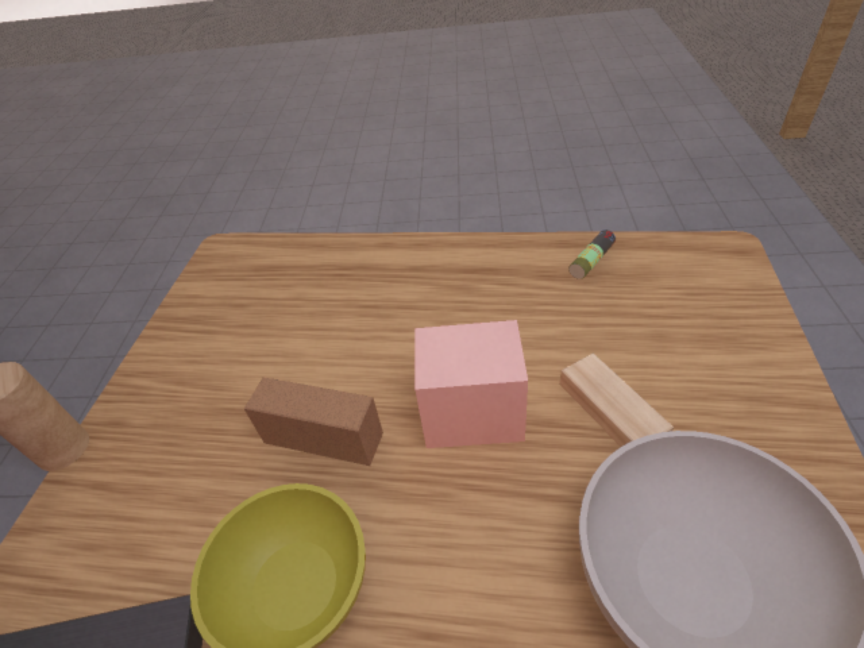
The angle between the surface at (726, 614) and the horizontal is 0 deg.
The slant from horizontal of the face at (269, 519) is 60 deg.
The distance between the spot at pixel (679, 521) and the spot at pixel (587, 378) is 9 cm.
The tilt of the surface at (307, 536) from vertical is 59 deg.
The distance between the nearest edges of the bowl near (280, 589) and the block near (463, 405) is 6 cm.
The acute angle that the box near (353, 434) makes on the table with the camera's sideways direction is 16 deg.
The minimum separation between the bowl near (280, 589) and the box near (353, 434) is 3 cm.
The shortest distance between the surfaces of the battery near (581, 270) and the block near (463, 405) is 11 cm.
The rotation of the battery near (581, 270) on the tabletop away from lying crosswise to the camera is 51 deg.
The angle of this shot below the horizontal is 46 deg.
